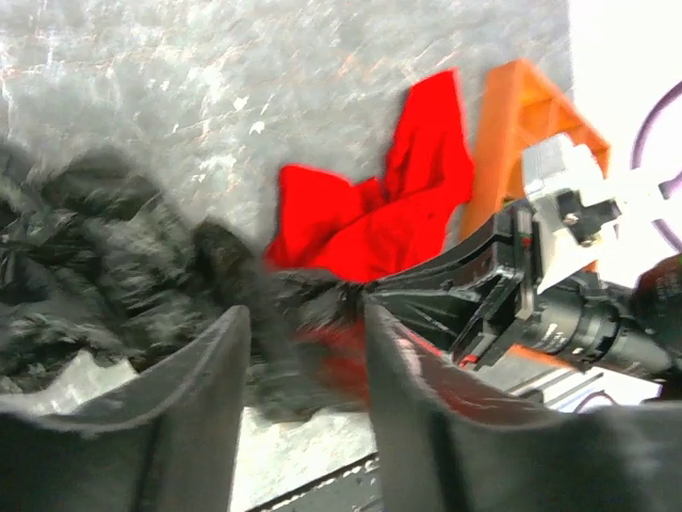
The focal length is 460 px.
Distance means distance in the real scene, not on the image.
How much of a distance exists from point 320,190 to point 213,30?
15.8 centimetres

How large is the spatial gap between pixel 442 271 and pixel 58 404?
26.9cm

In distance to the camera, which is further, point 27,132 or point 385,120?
point 385,120

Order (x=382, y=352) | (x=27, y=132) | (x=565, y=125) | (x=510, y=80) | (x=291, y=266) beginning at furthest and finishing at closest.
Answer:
(x=565, y=125) → (x=510, y=80) → (x=291, y=266) → (x=27, y=132) → (x=382, y=352)

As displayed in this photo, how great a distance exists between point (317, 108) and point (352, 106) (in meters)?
0.044

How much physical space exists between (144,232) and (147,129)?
10.4cm

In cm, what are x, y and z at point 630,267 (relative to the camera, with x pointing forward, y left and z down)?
(75.1, -45.4, 1.8)

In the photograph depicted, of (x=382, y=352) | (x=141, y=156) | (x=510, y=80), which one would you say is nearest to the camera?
(x=382, y=352)

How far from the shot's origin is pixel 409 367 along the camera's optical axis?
0.089m

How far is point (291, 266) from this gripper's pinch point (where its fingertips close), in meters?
0.242

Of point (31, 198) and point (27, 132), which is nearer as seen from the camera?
point (31, 198)

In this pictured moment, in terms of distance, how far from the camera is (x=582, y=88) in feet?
2.551

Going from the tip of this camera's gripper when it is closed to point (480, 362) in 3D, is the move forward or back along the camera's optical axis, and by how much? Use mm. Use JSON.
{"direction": "back", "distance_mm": 38}

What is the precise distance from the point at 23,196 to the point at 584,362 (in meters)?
0.367

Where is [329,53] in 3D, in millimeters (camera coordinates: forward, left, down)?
(445, 12, -195)

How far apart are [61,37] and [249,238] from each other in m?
0.197

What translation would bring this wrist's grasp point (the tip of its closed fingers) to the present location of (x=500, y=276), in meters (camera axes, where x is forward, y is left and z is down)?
(0.124, -0.103, -0.007)

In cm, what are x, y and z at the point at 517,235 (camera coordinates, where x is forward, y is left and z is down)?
(28.5, -10.6, -1.3)

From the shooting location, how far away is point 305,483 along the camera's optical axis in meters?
0.428

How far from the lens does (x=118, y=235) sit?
26.9cm

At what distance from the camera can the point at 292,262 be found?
0.390 m

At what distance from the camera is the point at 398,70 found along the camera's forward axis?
502 millimetres

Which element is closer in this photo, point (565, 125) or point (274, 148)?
point (274, 148)

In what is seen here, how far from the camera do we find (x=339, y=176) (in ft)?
1.416

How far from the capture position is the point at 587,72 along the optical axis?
76.9 centimetres

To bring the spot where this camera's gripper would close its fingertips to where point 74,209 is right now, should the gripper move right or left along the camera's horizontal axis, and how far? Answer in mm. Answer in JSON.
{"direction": "left", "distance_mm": 149}

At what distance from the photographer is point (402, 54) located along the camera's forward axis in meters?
0.507
